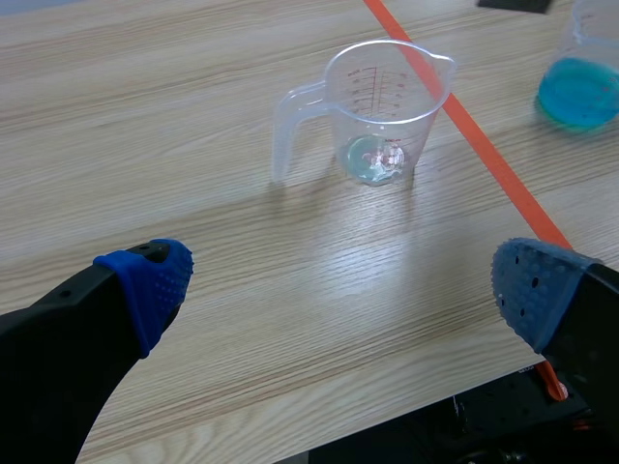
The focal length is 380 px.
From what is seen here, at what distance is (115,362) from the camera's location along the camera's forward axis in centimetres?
8.4

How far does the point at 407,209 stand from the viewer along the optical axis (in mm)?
323

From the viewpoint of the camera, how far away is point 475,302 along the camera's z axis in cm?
28.1

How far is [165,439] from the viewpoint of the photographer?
24.2 cm

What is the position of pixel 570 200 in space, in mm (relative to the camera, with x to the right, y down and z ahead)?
(220, -33, 322)

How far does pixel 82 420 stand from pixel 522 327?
10.3cm

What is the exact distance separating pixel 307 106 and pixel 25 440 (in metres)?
0.26

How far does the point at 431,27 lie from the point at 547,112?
17.7 cm

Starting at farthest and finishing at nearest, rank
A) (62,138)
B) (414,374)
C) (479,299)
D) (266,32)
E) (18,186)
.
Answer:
(266,32) → (62,138) → (18,186) → (479,299) → (414,374)

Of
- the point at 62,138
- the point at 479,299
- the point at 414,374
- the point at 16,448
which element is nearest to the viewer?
the point at 16,448

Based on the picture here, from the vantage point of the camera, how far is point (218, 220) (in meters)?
0.32

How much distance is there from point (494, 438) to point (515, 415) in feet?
0.07

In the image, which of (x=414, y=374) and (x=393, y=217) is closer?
(x=414, y=374)

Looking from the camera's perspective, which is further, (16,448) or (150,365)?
(150,365)

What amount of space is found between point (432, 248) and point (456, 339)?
0.240 feet

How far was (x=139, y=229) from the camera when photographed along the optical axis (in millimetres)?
321

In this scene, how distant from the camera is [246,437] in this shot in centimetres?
24.2

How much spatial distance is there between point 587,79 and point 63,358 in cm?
41.9

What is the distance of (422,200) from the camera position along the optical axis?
327mm

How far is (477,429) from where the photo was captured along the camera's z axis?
0.24 metres

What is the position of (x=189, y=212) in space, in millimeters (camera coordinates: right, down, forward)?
(-107, -24, 329)

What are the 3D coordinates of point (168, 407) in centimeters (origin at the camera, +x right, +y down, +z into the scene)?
(-9.6, 11.2, 25.2)

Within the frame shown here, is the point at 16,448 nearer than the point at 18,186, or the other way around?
the point at 16,448
